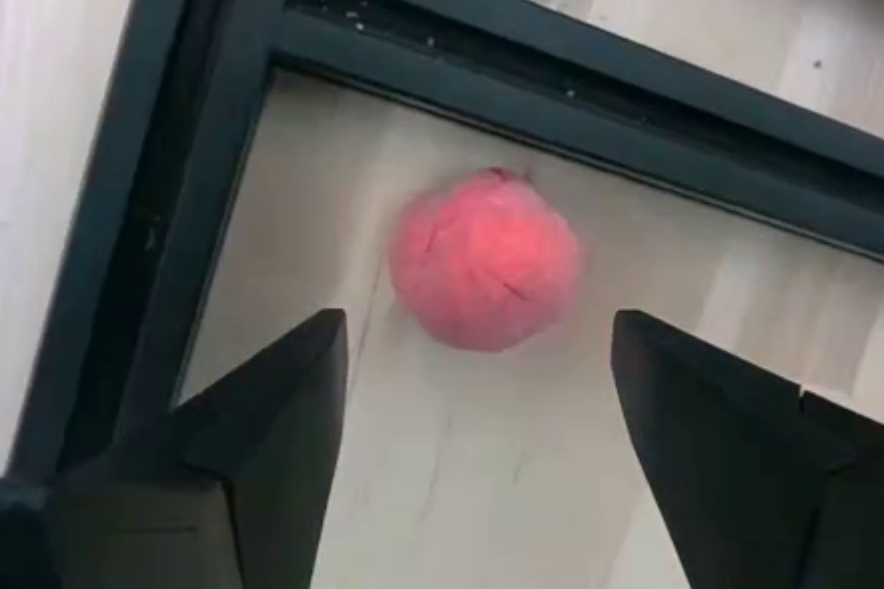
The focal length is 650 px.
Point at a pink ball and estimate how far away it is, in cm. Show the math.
Pixel: (486, 251)
Edge pixels: (403, 302), (565, 221)
Size in the image = √((565 − 403)² + (302 − 221)²) = 181 px
Actual size ≈ 3.2 cm
Distance = focal length × actual size ÷ size in the image = 650 × 3.2 ÷ 181 = 11.5 cm
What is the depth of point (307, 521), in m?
0.081
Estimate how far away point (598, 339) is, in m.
0.138
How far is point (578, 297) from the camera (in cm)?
13.6
